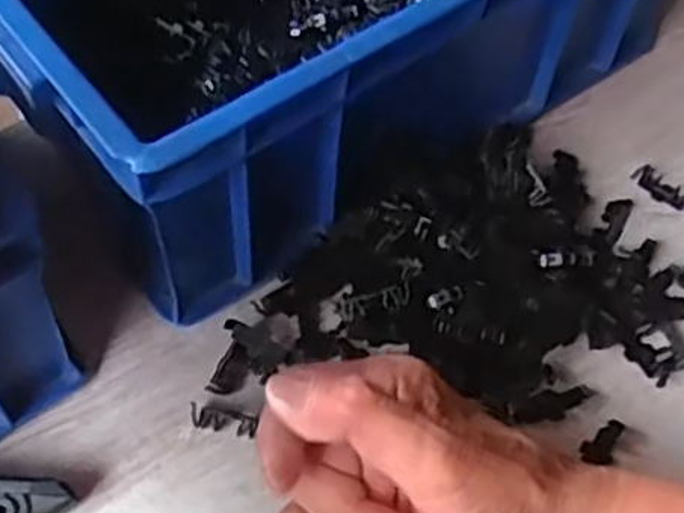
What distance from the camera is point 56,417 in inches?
15.29

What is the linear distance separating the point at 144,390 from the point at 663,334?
242 mm

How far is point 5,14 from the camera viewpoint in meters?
0.36

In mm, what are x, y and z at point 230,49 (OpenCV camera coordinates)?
(-57, -105, 450)

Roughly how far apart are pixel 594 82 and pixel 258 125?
0.26 metres

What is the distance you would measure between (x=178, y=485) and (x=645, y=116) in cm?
32.1

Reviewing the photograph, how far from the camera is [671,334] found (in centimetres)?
42.5

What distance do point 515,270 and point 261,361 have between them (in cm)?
12.2

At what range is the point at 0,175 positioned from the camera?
31.8cm

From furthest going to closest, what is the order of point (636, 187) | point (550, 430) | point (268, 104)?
point (636, 187) → point (550, 430) → point (268, 104)

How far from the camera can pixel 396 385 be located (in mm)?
324

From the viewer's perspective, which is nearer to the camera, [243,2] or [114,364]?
[114,364]

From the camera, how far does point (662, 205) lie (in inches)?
18.60

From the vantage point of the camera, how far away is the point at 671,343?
16.62 inches

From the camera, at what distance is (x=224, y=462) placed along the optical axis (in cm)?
37.9

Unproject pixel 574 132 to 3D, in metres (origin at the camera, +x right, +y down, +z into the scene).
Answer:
(0.125, -0.067, 0.501)

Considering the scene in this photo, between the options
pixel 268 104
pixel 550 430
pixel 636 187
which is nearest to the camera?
pixel 268 104

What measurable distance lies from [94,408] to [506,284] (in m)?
0.20

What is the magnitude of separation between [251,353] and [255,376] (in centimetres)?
1.1

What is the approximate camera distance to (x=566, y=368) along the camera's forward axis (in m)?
0.42

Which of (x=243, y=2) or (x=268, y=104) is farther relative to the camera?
(x=243, y=2)

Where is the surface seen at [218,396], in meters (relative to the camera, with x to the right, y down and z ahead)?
(-0.057, 0.064, 0.397)
